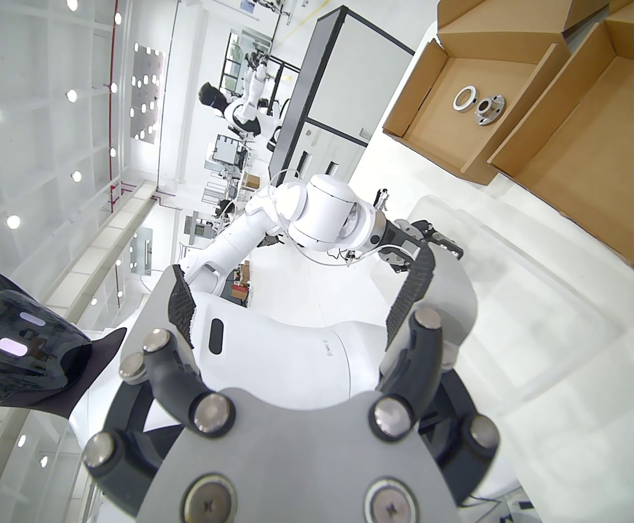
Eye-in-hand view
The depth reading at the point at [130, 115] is 418 cm.
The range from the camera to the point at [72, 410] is 34 cm.
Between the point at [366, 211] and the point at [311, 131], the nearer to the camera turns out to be the point at [366, 211].
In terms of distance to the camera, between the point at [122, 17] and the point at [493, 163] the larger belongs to the point at [122, 17].
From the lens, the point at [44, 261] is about 347 cm away.
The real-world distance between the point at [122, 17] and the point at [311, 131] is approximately 480 cm.
